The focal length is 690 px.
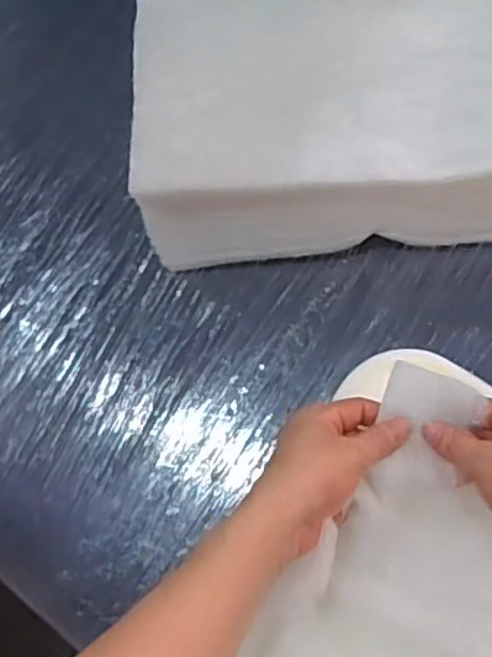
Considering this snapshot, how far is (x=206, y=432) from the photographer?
2.209 ft

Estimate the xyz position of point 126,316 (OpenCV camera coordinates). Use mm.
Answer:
(-116, -14, 705)

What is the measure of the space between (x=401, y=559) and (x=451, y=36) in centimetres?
43.9

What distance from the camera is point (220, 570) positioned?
0.441 metres

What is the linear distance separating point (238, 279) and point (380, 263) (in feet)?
0.472

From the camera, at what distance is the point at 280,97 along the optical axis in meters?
0.571

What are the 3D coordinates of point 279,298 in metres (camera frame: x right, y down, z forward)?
(0.035, -0.031, 0.685)

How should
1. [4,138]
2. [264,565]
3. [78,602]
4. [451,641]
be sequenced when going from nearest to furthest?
[264,565] < [451,641] < [78,602] < [4,138]

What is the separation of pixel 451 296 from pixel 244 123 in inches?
10.50

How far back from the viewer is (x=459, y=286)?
662mm

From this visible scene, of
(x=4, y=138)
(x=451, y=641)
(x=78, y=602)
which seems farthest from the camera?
(x=4, y=138)

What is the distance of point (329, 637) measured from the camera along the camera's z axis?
54.5 centimetres

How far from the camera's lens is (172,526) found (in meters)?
0.659

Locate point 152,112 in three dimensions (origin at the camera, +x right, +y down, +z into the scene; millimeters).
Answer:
(-76, -178, 565)

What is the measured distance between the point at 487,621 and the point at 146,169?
0.442 meters

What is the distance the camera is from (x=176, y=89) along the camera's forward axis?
1.868 ft

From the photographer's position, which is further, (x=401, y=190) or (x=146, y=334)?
(x=146, y=334)

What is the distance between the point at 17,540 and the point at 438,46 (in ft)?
1.914

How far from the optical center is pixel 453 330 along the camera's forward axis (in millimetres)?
660

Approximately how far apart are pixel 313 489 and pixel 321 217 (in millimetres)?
244

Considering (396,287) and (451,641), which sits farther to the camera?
(396,287)

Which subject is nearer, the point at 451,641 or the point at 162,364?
the point at 451,641

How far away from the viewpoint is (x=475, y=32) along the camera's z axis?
0.564 metres
